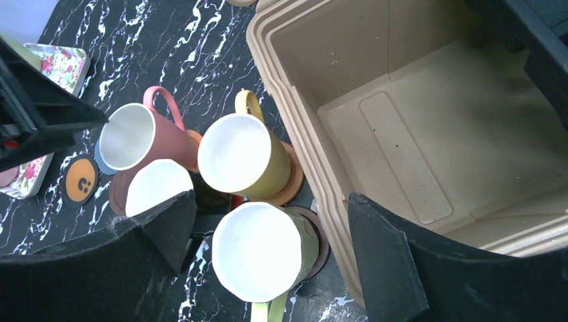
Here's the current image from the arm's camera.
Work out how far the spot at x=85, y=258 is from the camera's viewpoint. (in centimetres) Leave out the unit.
6.6
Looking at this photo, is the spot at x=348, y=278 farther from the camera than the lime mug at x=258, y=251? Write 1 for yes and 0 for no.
0
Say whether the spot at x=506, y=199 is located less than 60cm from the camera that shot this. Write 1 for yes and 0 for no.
1
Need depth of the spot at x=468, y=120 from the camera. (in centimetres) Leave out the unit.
32.2
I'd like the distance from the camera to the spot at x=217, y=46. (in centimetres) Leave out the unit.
46.6
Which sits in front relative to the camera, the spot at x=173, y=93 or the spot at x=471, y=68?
spot at x=471, y=68
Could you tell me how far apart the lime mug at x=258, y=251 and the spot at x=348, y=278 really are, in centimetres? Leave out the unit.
10.1
